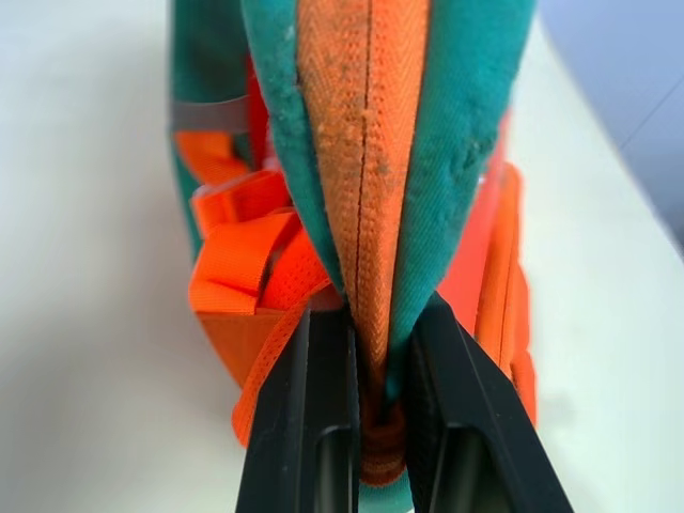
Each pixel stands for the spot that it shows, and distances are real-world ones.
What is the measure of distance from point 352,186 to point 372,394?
0.038 metres

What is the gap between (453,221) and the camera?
6.4 centimetres

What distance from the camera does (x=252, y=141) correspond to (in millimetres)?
165

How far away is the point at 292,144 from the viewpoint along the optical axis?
0.064m

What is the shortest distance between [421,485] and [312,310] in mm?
33

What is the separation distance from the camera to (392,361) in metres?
0.073

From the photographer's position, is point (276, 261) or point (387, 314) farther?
point (276, 261)

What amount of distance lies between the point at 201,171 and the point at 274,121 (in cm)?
11.2

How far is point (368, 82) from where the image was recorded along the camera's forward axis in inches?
2.26

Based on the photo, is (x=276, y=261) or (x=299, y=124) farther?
(x=276, y=261)

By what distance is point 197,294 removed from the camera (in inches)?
5.07

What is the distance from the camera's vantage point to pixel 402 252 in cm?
6.4

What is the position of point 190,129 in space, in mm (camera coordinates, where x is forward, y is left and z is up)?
(161, 56, 48)

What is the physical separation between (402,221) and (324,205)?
0.040 ft

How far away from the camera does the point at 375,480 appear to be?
76 mm

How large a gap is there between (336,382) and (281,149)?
0.117ft

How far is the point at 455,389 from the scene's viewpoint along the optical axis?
0.061 meters

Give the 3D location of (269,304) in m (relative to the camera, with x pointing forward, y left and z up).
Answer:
(0.124, 0.020, -0.014)

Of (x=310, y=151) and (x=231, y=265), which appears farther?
(x=231, y=265)

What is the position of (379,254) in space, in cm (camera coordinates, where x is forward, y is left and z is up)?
(6.3, -0.7, 0.0)

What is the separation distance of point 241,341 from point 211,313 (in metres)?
0.013
